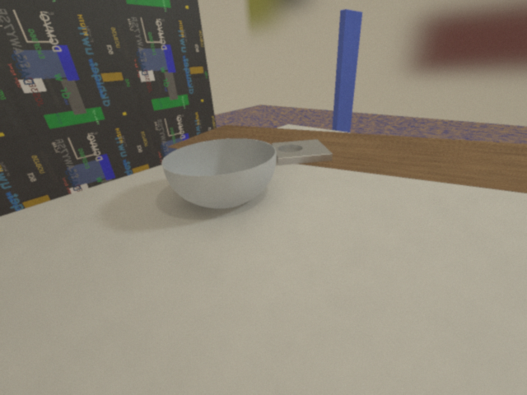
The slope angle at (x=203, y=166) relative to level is 59°.
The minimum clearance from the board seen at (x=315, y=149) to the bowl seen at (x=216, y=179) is 0.058 m.
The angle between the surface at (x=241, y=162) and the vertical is 31°.
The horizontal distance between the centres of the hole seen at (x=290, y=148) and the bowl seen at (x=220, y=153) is 0.173 m.
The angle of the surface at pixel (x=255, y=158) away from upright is 20°.
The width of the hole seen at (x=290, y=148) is 0.044 m.
